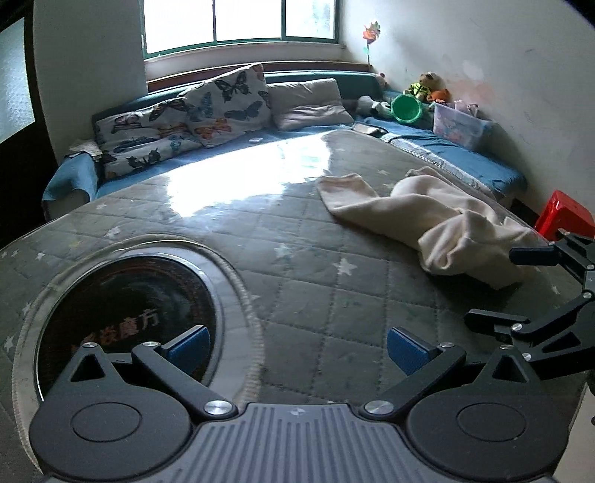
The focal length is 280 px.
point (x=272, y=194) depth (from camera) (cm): 39.7
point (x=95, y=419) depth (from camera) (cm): 4.6
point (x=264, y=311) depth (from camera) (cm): 24.6
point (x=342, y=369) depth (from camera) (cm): 20.4
